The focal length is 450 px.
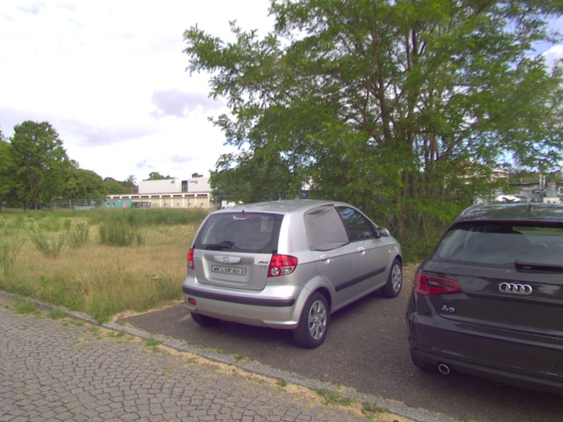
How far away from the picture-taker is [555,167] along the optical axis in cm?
1021

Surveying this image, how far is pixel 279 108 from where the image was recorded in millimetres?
8161

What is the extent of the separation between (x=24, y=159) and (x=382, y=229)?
193 ft

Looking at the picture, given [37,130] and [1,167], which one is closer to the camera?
[37,130]

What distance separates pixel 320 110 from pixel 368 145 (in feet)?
3.84

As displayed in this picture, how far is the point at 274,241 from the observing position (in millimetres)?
4951

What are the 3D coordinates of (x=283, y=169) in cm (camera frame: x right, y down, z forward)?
(2, -96, 1072)

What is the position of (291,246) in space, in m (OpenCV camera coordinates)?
(0.09, 0.34, 4.55)

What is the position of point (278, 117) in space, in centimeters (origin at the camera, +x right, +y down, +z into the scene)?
(-7, -168, 837)

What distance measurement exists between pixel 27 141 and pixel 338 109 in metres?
51.1

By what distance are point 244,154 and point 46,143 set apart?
50.4 meters

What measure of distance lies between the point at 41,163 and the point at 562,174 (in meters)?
53.4

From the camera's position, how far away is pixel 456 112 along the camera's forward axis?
959cm

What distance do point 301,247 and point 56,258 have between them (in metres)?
9.52

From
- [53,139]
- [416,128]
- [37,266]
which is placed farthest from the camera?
[53,139]

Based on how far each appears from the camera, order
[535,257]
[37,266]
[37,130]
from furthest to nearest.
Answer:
[37,130]
[37,266]
[535,257]

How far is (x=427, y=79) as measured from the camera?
7866 millimetres

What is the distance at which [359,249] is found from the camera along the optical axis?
18.0ft

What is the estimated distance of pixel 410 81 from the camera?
822 centimetres

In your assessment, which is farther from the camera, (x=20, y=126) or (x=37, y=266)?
(x=20, y=126)

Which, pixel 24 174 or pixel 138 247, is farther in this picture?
pixel 24 174

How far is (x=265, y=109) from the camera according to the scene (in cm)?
804

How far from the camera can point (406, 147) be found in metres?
9.68
